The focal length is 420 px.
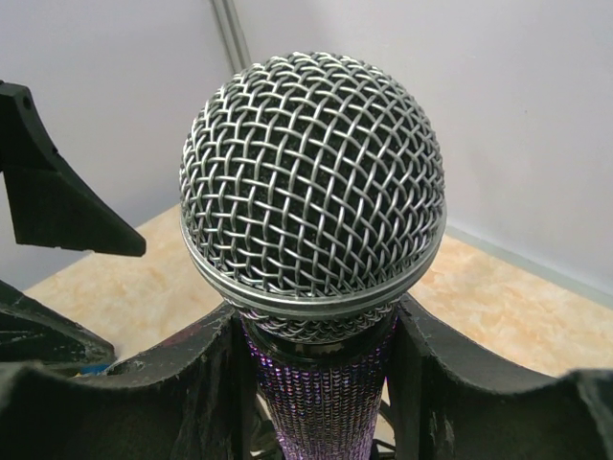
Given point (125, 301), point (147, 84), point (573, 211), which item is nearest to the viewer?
point (573, 211)

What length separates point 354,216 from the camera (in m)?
0.071

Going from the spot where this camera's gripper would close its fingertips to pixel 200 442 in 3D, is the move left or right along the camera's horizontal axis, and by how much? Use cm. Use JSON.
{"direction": "left", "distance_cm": 2.5}

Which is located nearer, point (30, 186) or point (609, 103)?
point (30, 186)

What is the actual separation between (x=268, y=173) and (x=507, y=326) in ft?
1.507

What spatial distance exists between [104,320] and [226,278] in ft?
1.908

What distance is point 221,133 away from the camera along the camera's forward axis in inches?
2.96

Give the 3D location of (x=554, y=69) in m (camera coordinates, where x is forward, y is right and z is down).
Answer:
(0.393, 0.246, -0.160)

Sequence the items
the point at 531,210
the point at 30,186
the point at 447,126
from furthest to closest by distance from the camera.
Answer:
1. the point at 447,126
2. the point at 531,210
3. the point at 30,186

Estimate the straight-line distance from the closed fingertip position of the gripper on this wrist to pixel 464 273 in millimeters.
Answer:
423

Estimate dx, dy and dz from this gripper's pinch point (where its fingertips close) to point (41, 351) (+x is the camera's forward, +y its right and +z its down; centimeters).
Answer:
(5.8, -13.4, 3.7)

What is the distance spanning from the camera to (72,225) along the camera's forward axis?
0.279 metres

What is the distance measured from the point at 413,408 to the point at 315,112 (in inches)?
2.62

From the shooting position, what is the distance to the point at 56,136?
26.27 inches

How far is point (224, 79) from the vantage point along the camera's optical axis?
810 mm

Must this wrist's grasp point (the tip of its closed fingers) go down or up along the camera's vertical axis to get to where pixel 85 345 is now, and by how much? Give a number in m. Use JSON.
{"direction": "down", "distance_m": 0.036}

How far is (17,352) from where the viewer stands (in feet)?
0.669

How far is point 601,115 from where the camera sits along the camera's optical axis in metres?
0.382

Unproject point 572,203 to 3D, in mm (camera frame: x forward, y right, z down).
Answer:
(450, 304, -30)

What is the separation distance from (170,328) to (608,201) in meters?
0.541

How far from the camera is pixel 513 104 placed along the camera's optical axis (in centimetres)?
44.5

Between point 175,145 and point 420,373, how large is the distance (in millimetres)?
784

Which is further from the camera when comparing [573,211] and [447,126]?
[447,126]

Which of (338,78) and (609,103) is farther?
(609,103)

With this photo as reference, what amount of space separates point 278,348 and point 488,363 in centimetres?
4.6

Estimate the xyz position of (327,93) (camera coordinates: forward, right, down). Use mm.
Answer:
(73, 4, -24)

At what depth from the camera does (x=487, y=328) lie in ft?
1.482
